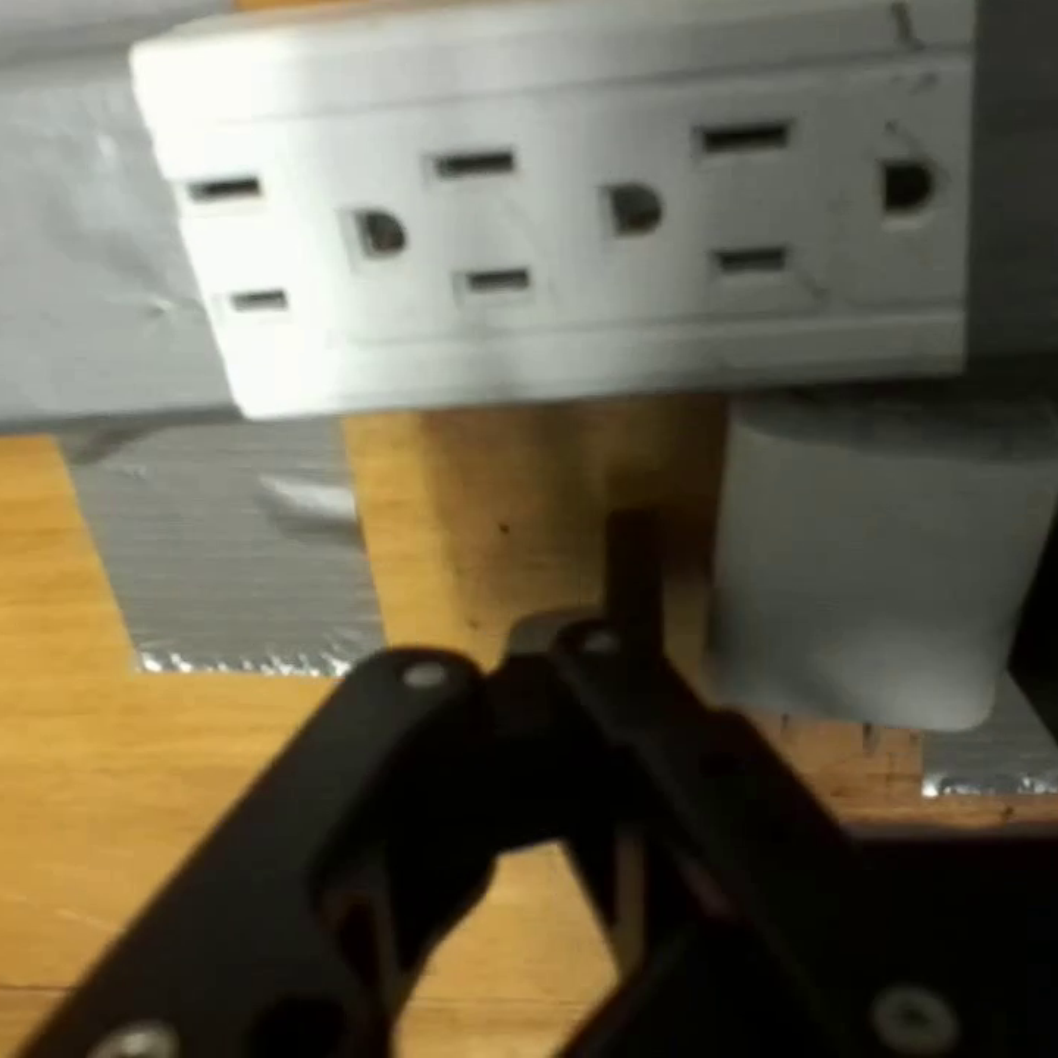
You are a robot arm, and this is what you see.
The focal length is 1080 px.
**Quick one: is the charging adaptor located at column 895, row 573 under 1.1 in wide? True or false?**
False.

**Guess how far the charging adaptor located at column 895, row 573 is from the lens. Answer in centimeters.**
13.7 cm.

